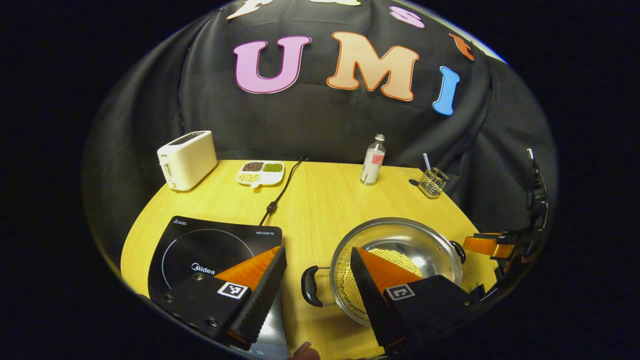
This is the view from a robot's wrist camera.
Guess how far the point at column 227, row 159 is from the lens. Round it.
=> ~63cm
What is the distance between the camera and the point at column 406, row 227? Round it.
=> ~28cm
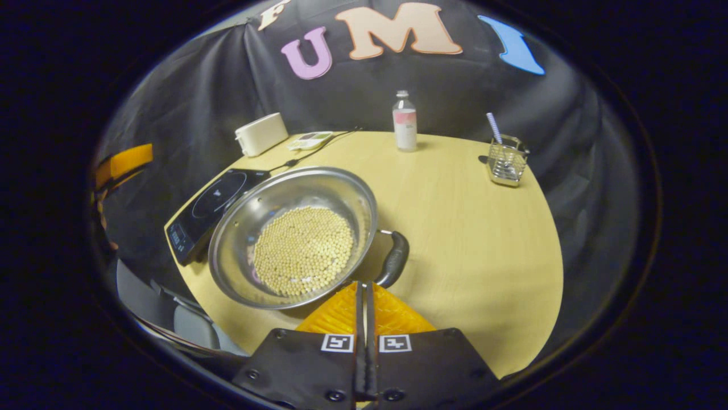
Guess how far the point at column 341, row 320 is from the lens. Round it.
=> ~9cm
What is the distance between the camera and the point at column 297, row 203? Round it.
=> ~33cm
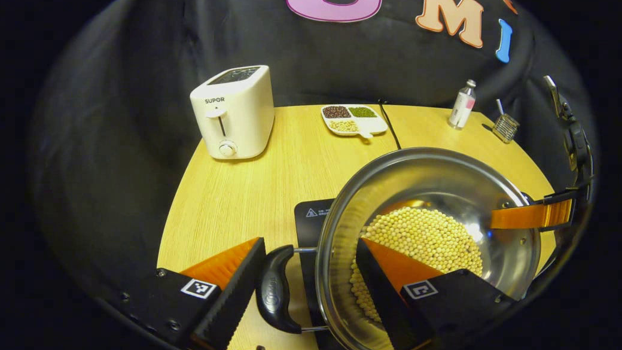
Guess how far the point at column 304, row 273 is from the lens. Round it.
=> ~18cm
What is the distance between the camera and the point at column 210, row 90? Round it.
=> ~25cm
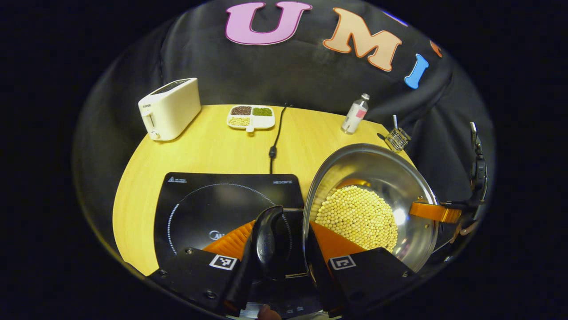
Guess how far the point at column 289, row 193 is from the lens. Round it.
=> ~23cm
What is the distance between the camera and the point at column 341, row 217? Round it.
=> ~17cm
